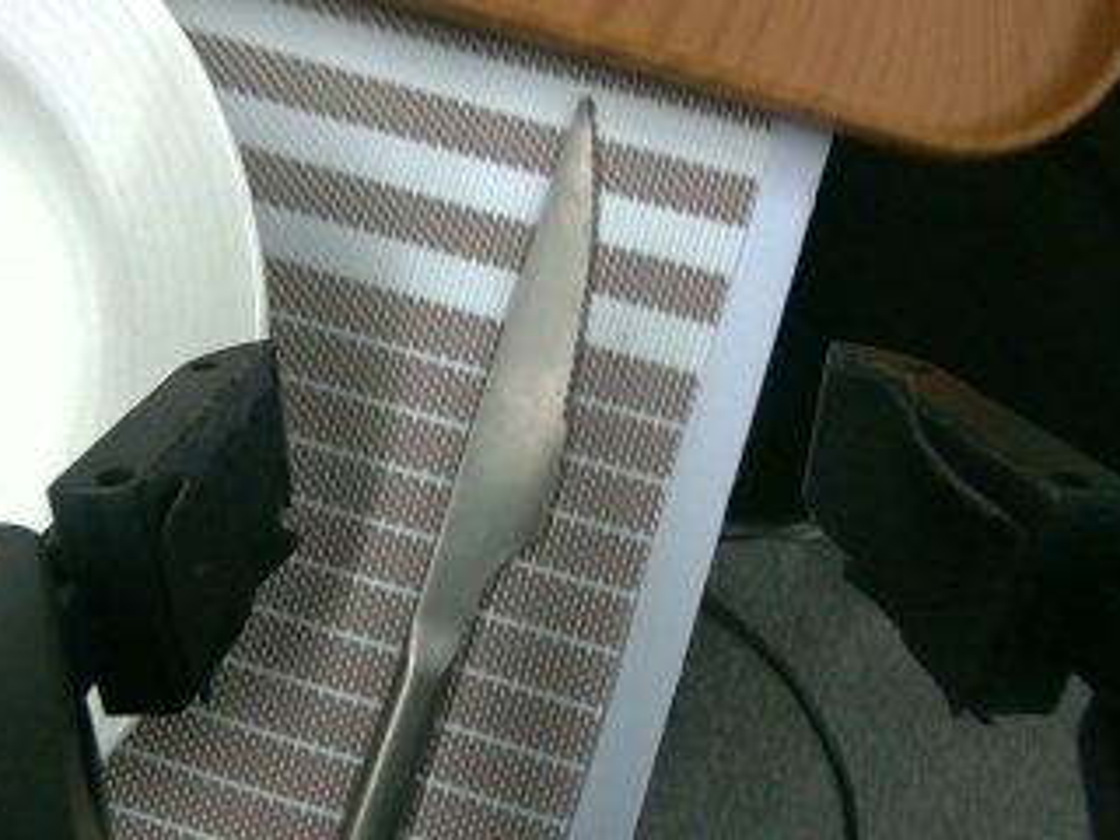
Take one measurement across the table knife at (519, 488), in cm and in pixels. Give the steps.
Actual size: about 2.1 cm
Edge pixels: (459, 469), (552, 499)
Size in the image = sqrt((552 - 459)^2 + (499 - 469)^2) = 98 px
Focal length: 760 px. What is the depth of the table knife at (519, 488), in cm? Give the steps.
Distance from the camera = focal length * actual size / size in the image = 760 * 2.1 / 98 = 16.3 cm
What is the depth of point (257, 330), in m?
0.14
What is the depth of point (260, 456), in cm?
9.9
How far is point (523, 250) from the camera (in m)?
0.17
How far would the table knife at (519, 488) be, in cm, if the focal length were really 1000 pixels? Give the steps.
Distance from the camera = focal length * actual size / size in the image = 1000 * 2.1 / 98 = 21.4 cm
